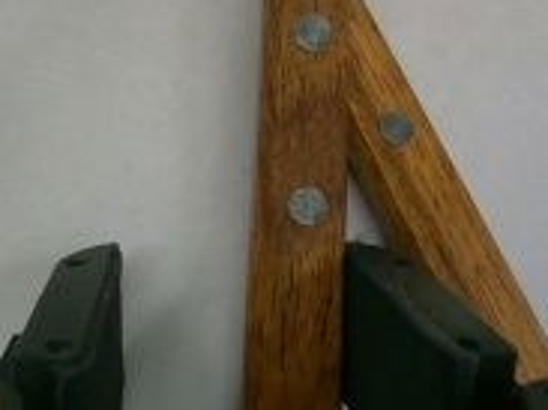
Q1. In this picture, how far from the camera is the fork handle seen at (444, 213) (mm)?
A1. Depth: 115 millimetres.

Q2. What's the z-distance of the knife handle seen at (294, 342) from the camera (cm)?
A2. Somewhere near 8.8 centimetres.

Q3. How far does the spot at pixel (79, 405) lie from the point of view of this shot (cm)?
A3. The spot at pixel (79, 405) sits about 6.3 centimetres away.

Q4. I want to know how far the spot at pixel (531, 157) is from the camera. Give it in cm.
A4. Looks like 13.3 centimetres.

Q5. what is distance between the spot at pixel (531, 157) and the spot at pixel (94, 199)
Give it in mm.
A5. ~83 millimetres

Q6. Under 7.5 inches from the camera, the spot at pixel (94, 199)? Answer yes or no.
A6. yes

